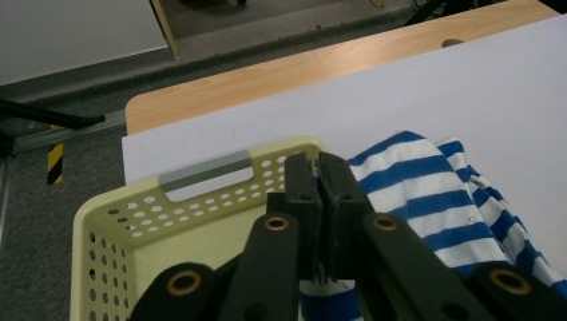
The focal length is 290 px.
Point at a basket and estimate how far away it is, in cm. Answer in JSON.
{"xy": [142, 230], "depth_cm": 27.3}
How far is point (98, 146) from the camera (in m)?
1.09
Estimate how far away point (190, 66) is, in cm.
136.9
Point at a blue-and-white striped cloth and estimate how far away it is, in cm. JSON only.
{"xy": [421, 183], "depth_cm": 12.6}
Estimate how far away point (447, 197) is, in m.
0.13
